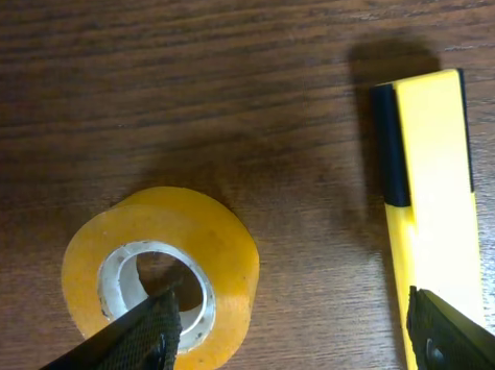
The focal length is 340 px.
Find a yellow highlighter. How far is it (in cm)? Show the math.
Pixel: (419, 102)
Opposite edges: (388, 225), (475, 214)
Size in the image = sqrt((475 - 388)**2 + (225 - 214)**2) = 88 px
Physical size ~ 2.3 cm
Depth = focal length * physical size / size in the image = 340 * 2.3 / 88 = 8.9 cm
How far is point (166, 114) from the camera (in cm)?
10.0
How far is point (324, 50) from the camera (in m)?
0.096
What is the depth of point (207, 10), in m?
0.093
